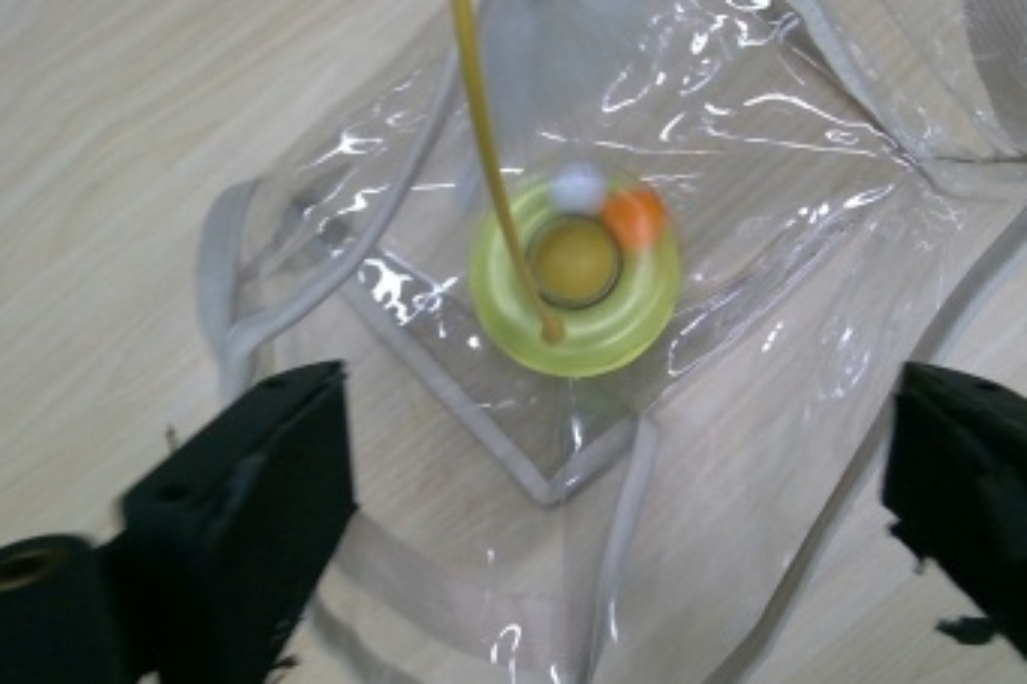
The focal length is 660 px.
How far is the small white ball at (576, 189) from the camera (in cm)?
26.9
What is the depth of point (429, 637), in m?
0.312
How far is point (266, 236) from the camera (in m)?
0.310
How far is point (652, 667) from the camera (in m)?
0.313
